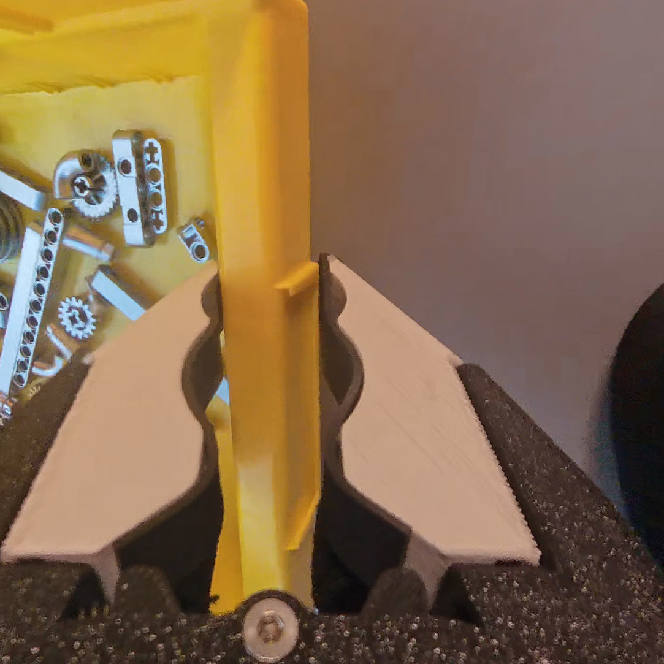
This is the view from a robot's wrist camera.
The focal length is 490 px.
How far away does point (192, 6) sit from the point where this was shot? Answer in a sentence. The depth is 96 millimeters.
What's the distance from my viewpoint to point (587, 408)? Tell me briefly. Roughly 160 millimeters.
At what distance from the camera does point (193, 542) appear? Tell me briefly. Looks like 71 millimeters.
